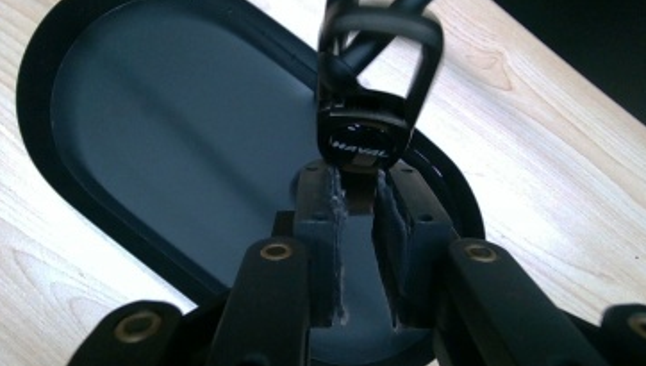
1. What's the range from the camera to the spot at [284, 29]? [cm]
24.8 cm
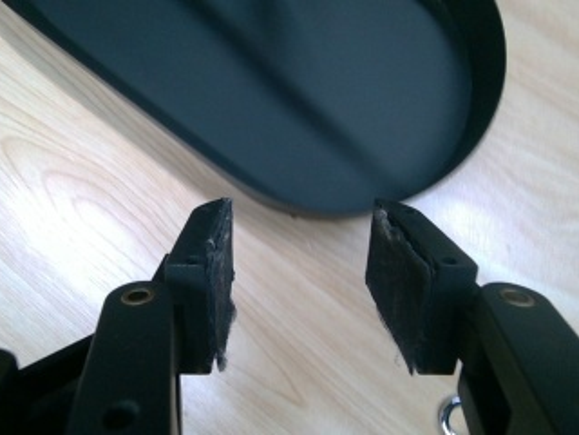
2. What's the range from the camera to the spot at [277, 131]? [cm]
20.5 cm
